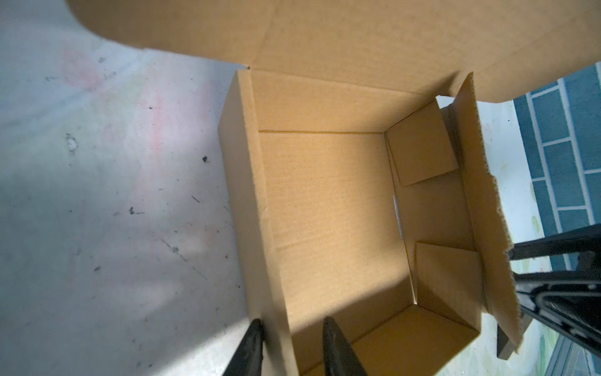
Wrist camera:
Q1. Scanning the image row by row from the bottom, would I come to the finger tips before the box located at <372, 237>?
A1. Yes.

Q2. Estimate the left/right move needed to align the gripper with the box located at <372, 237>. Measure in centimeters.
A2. Right: 6.7 cm.

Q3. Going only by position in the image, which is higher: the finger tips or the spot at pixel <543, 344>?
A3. The finger tips.

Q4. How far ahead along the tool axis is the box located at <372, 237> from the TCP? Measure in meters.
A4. 0.084 m.

